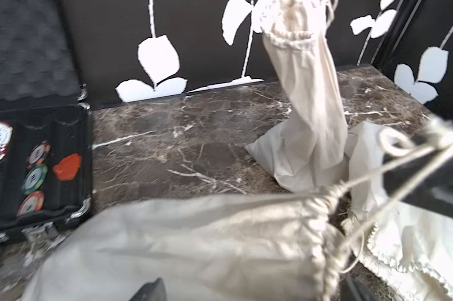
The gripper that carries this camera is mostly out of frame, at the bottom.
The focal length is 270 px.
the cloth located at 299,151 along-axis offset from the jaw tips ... 254 millimeters
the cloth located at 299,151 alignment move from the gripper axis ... right: 64 millimeters, down: 85 millimeters
